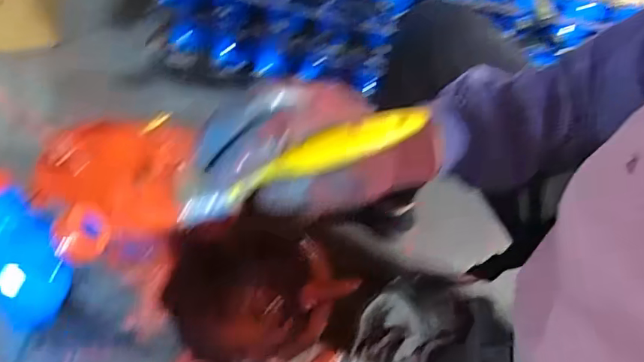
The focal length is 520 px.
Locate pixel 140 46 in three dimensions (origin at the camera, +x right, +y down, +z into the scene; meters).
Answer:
(-0.371, -0.274, 1.063)

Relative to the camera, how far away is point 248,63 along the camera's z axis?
3.213ft

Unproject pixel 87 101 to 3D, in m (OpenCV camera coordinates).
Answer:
(-0.501, -0.169, 1.110)

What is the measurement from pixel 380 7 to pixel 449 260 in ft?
1.368

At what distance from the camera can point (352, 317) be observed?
0.876 m

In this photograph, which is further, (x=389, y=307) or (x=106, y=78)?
(x=106, y=78)

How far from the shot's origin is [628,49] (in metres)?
0.359

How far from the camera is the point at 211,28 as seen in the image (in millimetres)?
903

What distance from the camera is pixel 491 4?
2.262 ft

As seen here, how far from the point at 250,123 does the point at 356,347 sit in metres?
0.583

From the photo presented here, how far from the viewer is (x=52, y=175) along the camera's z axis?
616 mm

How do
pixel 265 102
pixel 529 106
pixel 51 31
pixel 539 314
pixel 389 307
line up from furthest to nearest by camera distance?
pixel 51 31, pixel 389 307, pixel 529 106, pixel 539 314, pixel 265 102

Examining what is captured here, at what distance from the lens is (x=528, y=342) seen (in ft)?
1.082

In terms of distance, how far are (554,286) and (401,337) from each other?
1.618 ft

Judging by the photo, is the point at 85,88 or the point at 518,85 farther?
the point at 85,88

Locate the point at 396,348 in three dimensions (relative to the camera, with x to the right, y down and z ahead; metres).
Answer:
(0.112, 0.253, 0.782)

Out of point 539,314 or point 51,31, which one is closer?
point 539,314

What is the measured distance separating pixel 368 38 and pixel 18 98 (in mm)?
736

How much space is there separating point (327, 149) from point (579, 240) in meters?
0.165

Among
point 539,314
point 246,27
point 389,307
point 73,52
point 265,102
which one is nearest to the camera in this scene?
point 265,102

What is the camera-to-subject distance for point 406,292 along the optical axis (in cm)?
78.9

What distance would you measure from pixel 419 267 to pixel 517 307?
0.509 meters

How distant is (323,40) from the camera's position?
87.3 centimetres
